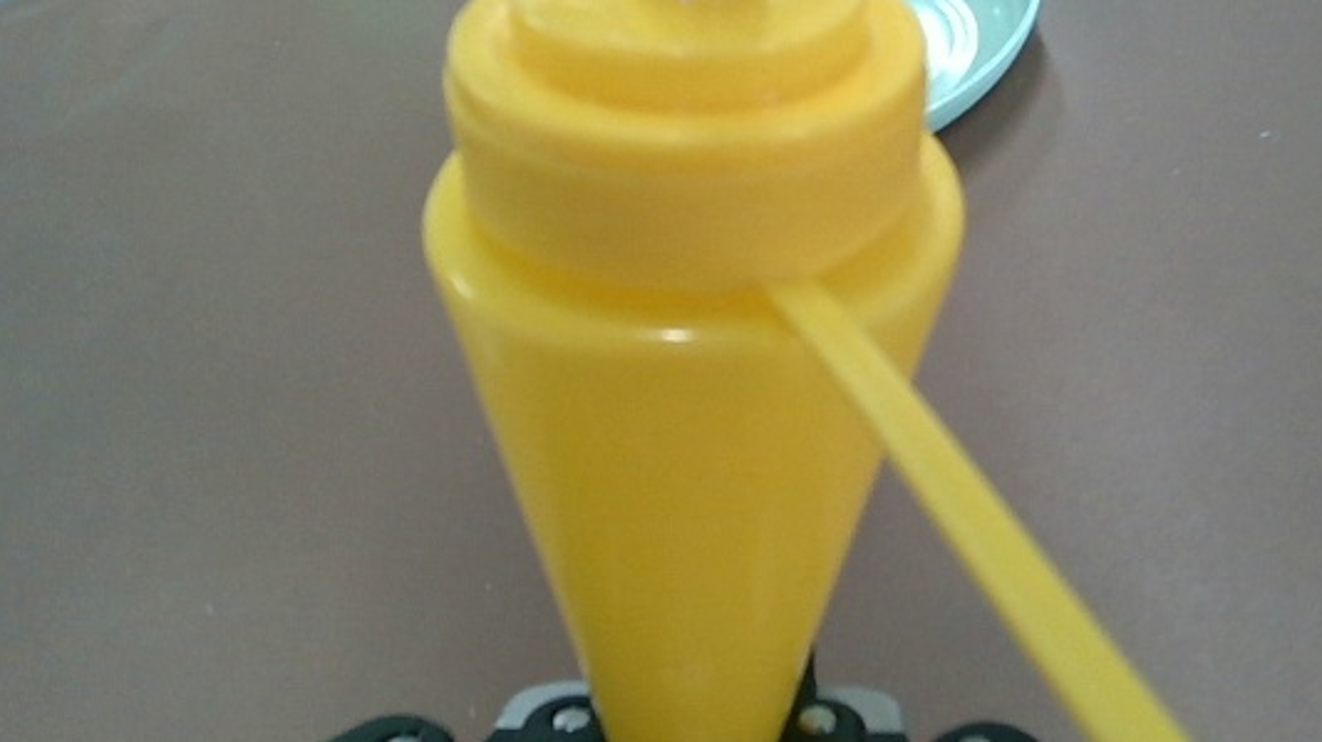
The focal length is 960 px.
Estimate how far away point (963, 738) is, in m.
0.11
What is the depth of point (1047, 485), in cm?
26.7
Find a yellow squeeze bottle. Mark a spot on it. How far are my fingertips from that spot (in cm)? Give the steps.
Where the fingertips would meet: pixel (724, 651), depth ~ 16.4 cm
Yellow squeeze bottle: pixel (685, 88), depth ~ 8.3 cm
Ahead = object depth - fingertip depth = 8.3 - 16.4 = -8.1 cm
Right of the fingertips ~ 0.2 cm
Down from the fingertips ~ -7.8 cm
Total distance = sqrt(ahead**2 + right**2 + down**2) = sqrt((-8.1)**2 + 0.2**2 + (-7.8)**2) = 11.2 cm
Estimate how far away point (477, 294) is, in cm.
8.6
